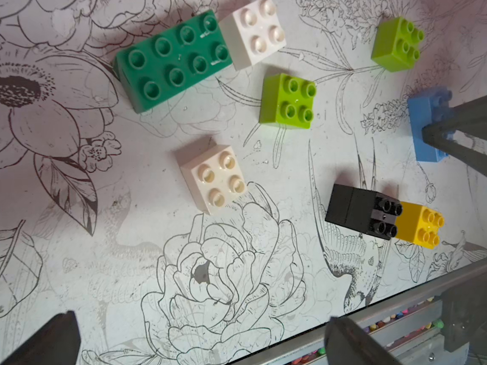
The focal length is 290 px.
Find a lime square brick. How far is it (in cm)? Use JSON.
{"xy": [287, 102], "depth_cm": 19.4}
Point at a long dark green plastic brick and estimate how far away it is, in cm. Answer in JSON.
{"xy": [162, 65], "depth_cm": 15.7}
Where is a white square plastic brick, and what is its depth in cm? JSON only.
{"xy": [253, 33], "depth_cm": 17.9}
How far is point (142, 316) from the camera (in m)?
0.19
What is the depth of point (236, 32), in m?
0.18
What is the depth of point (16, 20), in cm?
14.4
